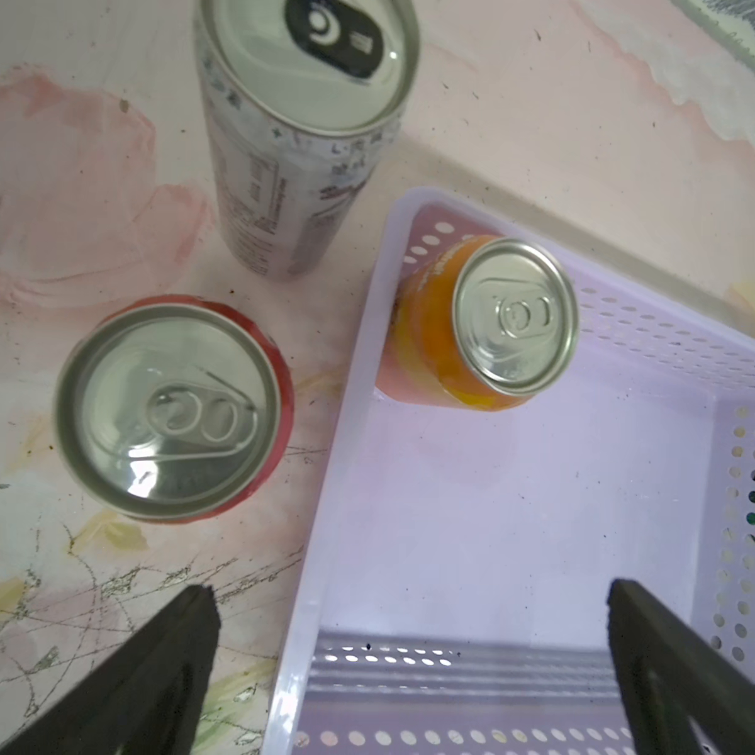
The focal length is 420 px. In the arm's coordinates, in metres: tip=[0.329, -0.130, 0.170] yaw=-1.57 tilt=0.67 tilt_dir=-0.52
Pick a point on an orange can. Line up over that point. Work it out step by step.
Orange can: pixel (484, 321)
Spot straight below the gripper: (342, 529)
Offset right in the image ≈ 0.042 m
Offset up in the image ≈ 0.071 m
Image right, in the arm's axes = (cos(yaw), sin(yaw)) = (cos(-1.57), sin(-1.57)) = (0.001, -1.000)
Image up, in the arm's axes = (-sin(yaw), cos(yaw)) = (1.000, 0.001)
Move = offset right * image right + offset up * image up = 0.042 * (0.001, -1.000) + 0.071 * (1.000, 0.001) = (0.071, -0.042) m
Target = tip + move = (0.329, -0.130) + (0.071, -0.042) = (0.400, -0.172) m
Length of the move = sqrt(0.071^2 + (-0.042)^2) = 0.082 m
Lined up already (within 0.02 m)? 0.082 >= 0.02, so no
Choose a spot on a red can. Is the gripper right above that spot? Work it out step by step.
Red can: pixel (173, 397)
Spot straight below the gripper: (342, 529)
Offset right in the image ≈ -0.055 m
Offset up in the image ≈ 0.045 m
Image right, in the arm's axes = (cos(yaw), sin(yaw)) = (cos(-1.57), sin(-1.57)) = (0.001, -1.000)
Image up, in the arm's axes = (-sin(yaw), cos(yaw)) = (1.000, 0.001)
Move = offset right * image right + offset up * image up = -0.055 * (0.001, -1.000) + 0.045 * (1.000, 0.001) = (0.045, 0.055) m
Target = tip + move = (0.329, -0.130) + (0.045, 0.055) = (0.374, -0.075) m
Length of the move = sqrt(0.045^2 + 0.055^2) = 0.071 m
Lined up (within 0.02 m)? 0.071 >= 0.02, so no
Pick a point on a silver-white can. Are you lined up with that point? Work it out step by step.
Silver-white can: pixel (303, 67)
Spot straight below the gripper: (342, 529)
Offset right in the image ≈ -0.026 m
Offset up in the image ≈ 0.119 m
Image right, in the arm's axes = (cos(yaw), sin(yaw)) = (cos(-1.57), sin(-1.57)) = (0.001, -1.000)
Image up, in the arm's axes = (-sin(yaw), cos(yaw)) = (1.000, 0.001)
Move = offset right * image right + offset up * image up = -0.026 * (0.001, -1.000) + 0.119 * (1.000, 0.001) = (0.119, 0.026) m
Target = tip + move = (0.329, -0.130) + (0.119, 0.026) = (0.448, -0.104) m
Length of the move = sqrt(0.119^2 + 0.026^2) = 0.122 m
Lined up (within 0.02 m)? 0.122 >= 0.02, so no
